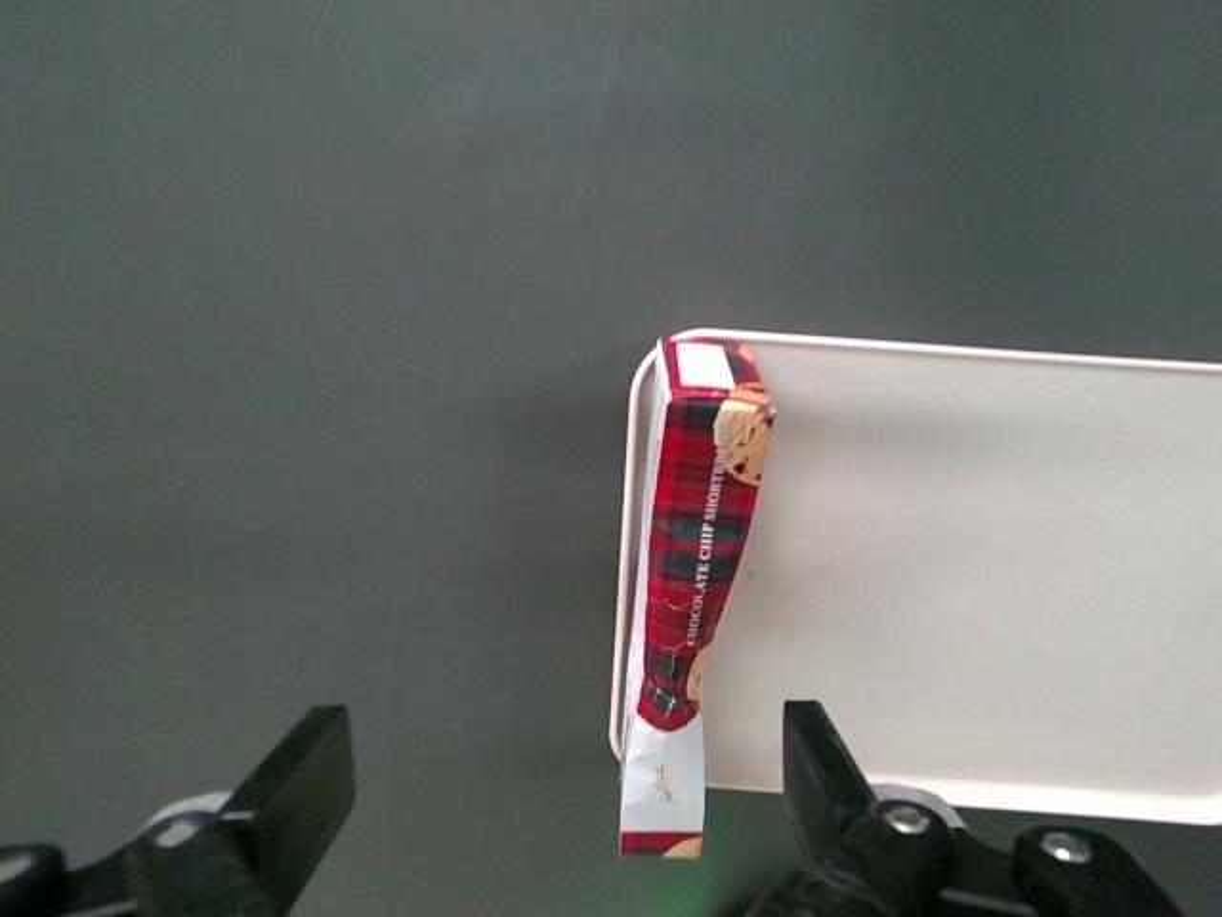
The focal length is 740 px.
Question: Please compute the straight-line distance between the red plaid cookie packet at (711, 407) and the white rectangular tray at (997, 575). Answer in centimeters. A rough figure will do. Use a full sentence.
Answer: The vector from the red plaid cookie packet at (711, 407) to the white rectangular tray at (997, 575) has a length of 21cm.

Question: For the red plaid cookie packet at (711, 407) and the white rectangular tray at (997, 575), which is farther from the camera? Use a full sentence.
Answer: From the camera's viewpoint, the farther of the red plaid cookie packet at (711, 407) and the white rectangular tray at (997, 575) is the white rectangular tray.

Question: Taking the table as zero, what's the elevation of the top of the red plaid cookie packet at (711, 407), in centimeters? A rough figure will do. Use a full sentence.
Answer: Measured up from the table, the highest point of the red plaid cookie packet at (711, 407) is at 10cm.

